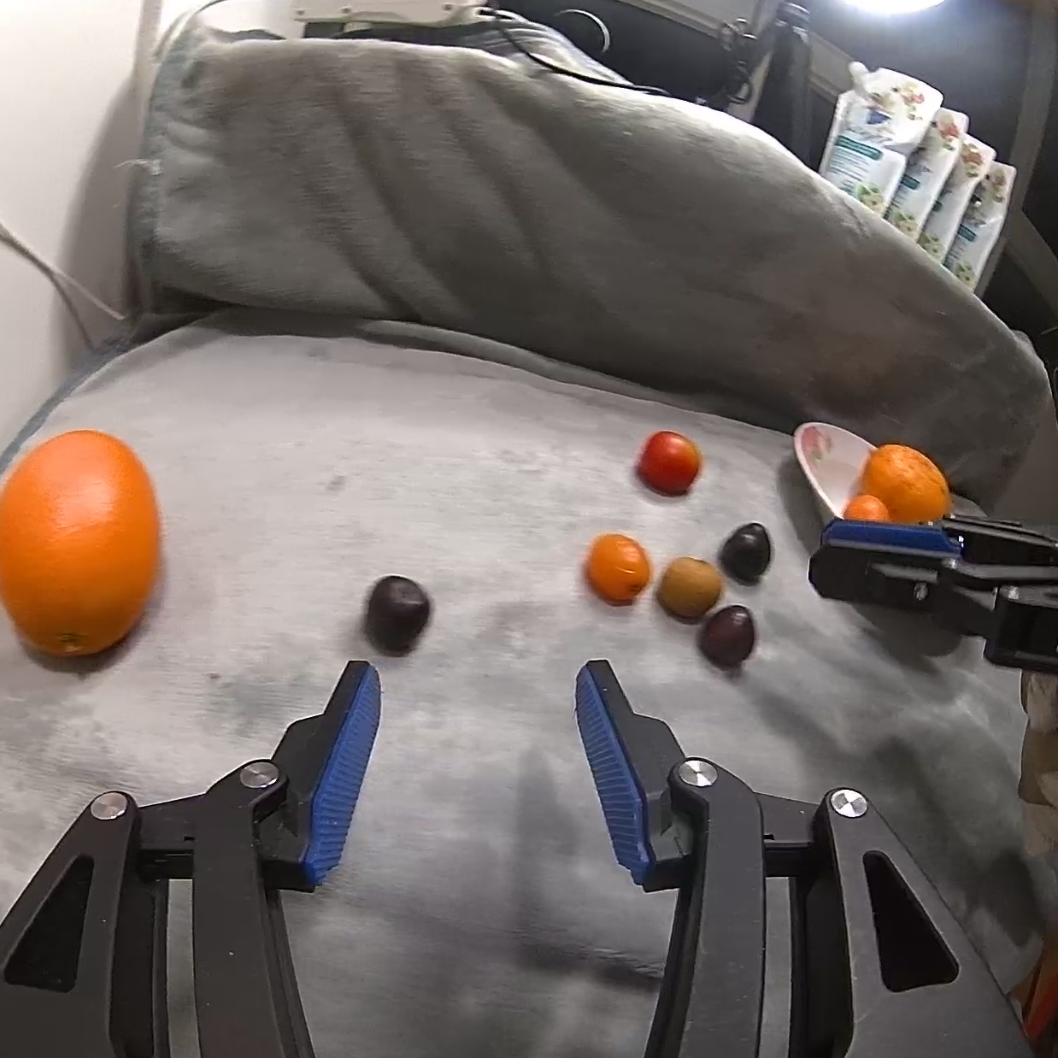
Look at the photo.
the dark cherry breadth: 0.02 m.
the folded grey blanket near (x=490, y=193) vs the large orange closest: The large orange.
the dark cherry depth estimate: 0.16 m.
